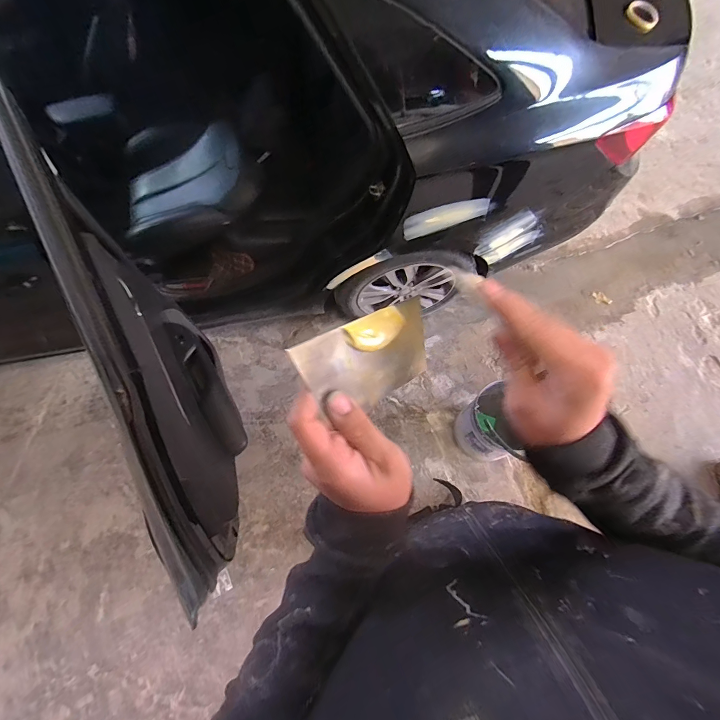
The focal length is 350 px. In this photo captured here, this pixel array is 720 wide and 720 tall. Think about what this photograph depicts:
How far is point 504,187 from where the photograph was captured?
69.77 inches

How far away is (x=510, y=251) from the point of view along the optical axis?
1.381m

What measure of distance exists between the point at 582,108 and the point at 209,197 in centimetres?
135.9

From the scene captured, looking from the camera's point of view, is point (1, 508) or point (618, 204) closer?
point (1, 508)

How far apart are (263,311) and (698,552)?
1.582 metres

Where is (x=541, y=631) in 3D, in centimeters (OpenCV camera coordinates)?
(11.8, 17.6, 22.8)

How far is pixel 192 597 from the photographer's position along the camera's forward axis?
580 millimetres

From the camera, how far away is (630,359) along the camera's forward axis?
176.1 centimetres

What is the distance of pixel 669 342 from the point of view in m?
1.791

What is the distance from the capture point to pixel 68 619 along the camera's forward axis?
1442 mm

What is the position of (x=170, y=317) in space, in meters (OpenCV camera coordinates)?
(-0.615, -0.139, 1.141)

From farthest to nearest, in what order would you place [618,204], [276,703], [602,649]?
[618,204] > [276,703] > [602,649]

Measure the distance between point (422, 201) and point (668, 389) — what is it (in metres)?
1.509

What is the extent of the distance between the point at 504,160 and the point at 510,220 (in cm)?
63.3

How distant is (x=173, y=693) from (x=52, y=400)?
1447 mm

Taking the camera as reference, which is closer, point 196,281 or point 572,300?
point 196,281

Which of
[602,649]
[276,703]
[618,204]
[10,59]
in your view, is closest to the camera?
[602,649]

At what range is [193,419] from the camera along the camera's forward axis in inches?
32.43

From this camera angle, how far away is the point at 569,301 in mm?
1925

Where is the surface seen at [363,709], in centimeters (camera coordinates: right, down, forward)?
(0.2, 21.5, 21.7)

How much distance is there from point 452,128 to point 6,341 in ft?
7.681

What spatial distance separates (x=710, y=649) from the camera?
0.643 ft

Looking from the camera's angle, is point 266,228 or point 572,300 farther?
point 572,300
